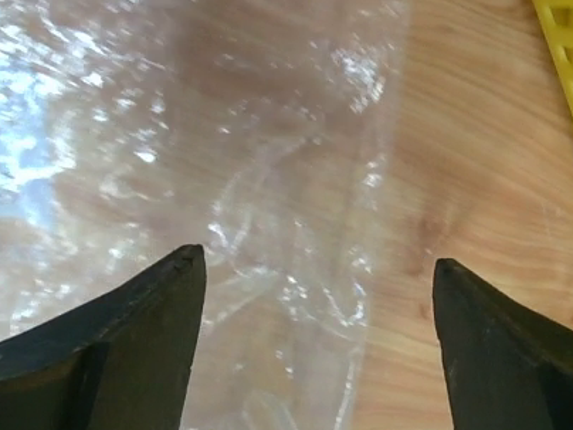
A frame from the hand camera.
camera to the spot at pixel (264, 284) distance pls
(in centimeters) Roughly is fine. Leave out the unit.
21

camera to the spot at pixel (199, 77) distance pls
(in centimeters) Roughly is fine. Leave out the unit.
18

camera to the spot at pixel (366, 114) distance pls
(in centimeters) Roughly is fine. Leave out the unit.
19

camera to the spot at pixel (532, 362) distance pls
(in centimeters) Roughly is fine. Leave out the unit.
8

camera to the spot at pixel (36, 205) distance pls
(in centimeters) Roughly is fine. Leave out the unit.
18

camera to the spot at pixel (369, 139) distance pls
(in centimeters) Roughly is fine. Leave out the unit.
20

